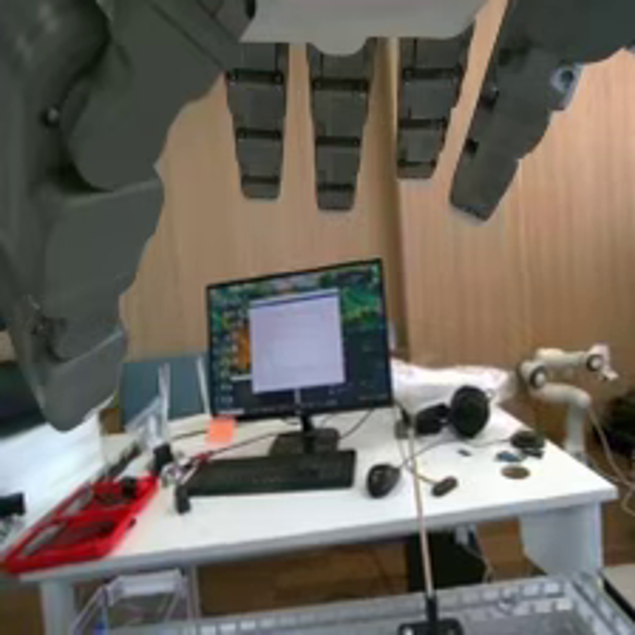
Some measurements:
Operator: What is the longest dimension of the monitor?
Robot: 51.7 cm.
